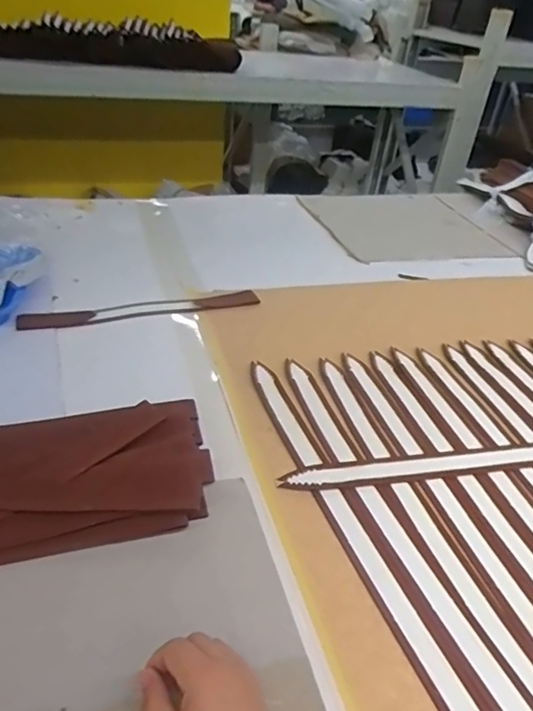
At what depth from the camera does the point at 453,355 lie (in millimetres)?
786

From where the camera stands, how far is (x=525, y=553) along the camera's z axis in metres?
0.51

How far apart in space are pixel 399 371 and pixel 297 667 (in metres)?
0.43

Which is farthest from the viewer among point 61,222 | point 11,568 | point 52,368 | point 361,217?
point 361,217

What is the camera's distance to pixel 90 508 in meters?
0.51

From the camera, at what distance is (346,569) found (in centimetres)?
47.7

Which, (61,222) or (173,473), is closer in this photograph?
(173,473)

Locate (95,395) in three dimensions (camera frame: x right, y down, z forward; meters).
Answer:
(-0.259, 0.061, 0.813)

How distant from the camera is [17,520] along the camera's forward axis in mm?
495

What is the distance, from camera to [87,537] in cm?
48.6

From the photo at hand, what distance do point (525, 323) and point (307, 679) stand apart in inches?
27.25

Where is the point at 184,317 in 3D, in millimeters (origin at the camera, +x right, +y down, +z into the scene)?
(-124, -56, 817)

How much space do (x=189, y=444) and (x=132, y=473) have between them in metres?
0.07

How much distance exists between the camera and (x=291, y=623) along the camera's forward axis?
1.410 feet

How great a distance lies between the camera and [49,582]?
455 mm

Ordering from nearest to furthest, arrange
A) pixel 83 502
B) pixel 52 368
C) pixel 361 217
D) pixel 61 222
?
pixel 83 502 < pixel 52 368 < pixel 61 222 < pixel 361 217

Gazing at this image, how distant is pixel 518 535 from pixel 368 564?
166 millimetres

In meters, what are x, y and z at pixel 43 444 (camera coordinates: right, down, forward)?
(-0.236, 0.095, 0.563)

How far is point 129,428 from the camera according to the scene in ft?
1.90

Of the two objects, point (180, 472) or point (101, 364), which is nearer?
point (180, 472)

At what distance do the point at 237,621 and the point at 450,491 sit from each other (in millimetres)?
268

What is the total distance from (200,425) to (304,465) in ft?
0.42

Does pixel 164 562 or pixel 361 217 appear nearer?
pixel 164 562
